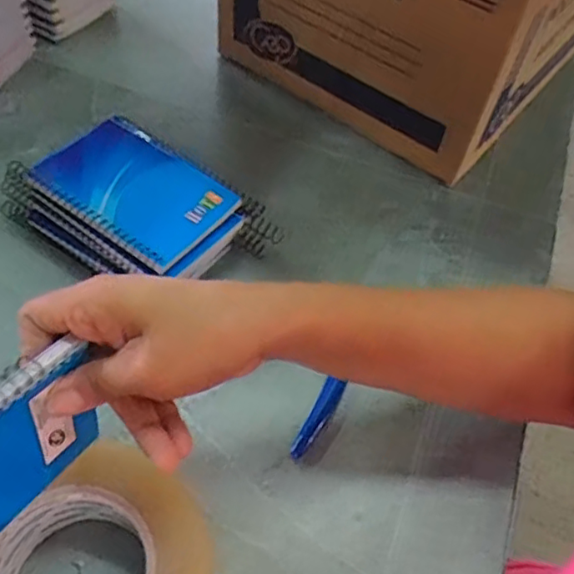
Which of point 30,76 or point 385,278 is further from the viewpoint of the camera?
point 30,76

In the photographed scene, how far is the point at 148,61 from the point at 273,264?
27.0 centimetres

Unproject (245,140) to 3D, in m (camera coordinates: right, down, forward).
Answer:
(-0.037, -0.131, 0.544)

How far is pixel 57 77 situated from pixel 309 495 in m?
0.466

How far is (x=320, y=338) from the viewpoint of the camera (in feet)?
0.930

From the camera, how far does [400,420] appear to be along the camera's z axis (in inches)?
15.55

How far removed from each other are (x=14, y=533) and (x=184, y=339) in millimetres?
145

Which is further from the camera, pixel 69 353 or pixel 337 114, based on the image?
pixel 337 114

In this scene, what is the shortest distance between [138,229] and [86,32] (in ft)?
1.144

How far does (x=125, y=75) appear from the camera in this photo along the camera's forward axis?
587 mm

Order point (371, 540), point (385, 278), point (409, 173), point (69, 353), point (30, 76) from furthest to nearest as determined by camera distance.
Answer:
point (30, 76) > point (409, 173) > point (385, 278) > point (371, 540) > point (69, 353)

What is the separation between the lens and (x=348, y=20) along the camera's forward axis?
0.496m

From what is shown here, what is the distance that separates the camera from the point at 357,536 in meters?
0.352

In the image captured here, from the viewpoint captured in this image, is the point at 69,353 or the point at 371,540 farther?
the point at 371,540

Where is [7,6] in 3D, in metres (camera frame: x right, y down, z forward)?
(-0.253, -0.254, 0.551)

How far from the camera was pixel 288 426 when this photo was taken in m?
0.385

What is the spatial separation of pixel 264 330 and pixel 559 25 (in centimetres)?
43.9

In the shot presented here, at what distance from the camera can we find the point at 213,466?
37.0cm

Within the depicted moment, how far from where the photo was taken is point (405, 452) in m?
0.386

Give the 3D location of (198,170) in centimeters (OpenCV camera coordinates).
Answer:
(-6.5, -8.5, 44.3)

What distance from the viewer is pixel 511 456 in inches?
15.20

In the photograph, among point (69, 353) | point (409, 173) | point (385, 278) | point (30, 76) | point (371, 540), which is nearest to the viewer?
point (69, 353)

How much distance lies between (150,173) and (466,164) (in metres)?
0.283
